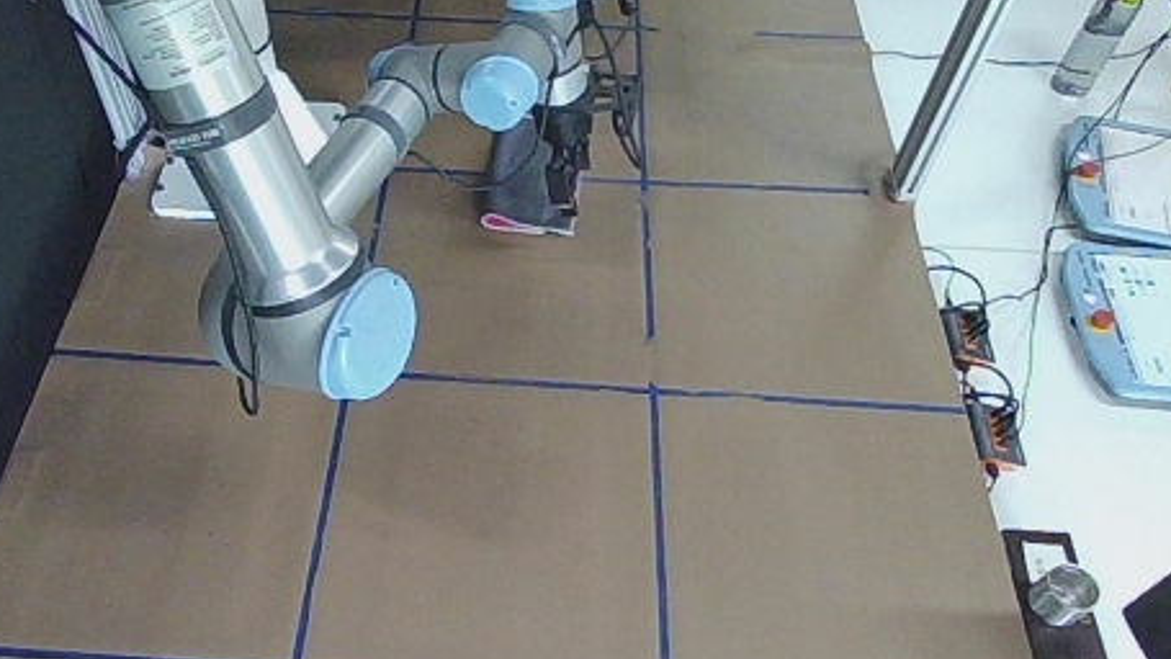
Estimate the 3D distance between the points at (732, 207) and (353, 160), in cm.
67.8
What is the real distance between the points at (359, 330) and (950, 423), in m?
0.826
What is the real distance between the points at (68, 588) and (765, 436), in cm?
85.9
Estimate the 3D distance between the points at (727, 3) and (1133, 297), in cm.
85.0
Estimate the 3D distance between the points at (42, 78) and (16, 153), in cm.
12.1
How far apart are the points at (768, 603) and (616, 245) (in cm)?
57.6
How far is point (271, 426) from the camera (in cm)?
121.2
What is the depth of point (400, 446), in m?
1.193
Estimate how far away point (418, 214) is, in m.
1.435
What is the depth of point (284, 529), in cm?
112.9
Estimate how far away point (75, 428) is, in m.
1.205
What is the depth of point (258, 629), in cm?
105.7
